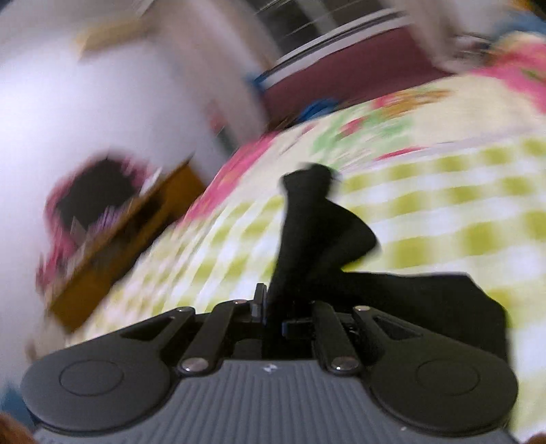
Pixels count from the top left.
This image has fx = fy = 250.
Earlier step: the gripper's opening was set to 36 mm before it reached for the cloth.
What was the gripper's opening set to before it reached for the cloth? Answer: 36 mm
How far does point x=253, y=77 lie from the point of view of this shot (meters)? A rough figure will do. Answer: 2.1
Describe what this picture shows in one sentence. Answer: A black two-fingered gripper is holding up part of a dark piece of cloth above a bed with a yellow-and-white checked cover, with a blurry room behind.
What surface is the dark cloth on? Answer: It is on a bed with a checked cover.
Depth order question: does the checked cover located at x=443, y=204 come after point x=227, y=148 going away from the camera? Answer: no
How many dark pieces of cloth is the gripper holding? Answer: The gripper is holding one dark piece of cloth.
